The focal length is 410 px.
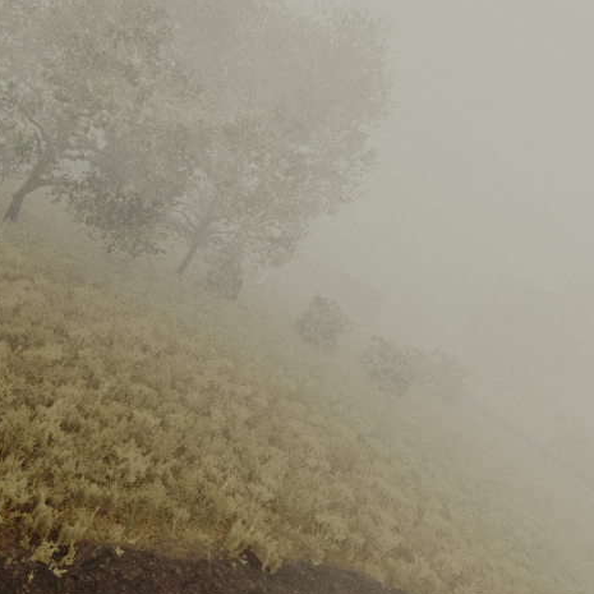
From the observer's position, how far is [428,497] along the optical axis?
43.4 feet

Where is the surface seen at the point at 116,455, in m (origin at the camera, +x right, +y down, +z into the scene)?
(-3.25, 2.80, 7.44)

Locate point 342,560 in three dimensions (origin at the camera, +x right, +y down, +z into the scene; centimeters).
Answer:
(87, 509, 852)

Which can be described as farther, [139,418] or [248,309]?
[248,309]

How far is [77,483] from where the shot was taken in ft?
21.0

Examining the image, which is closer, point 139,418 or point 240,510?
point 240,510

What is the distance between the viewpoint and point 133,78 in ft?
40.5

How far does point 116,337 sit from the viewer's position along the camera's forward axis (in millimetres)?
11641

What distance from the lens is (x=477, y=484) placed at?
56.3 ft

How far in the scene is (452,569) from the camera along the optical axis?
9.63m

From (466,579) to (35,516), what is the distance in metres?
8.95

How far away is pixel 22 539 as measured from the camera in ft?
17.7

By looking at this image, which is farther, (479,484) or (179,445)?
(479,484)

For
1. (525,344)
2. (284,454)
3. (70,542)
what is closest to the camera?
(70,542)

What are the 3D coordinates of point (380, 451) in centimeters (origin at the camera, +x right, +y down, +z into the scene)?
(264, 493, 1389)

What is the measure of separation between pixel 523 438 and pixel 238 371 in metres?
24.3

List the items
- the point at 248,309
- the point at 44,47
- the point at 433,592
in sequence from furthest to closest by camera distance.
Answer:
the point at 248,309, the point at 44,47, the point at 433,592

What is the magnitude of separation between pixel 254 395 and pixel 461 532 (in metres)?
7.05

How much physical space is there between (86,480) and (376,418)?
13087 mm

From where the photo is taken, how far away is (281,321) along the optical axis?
2823 cm
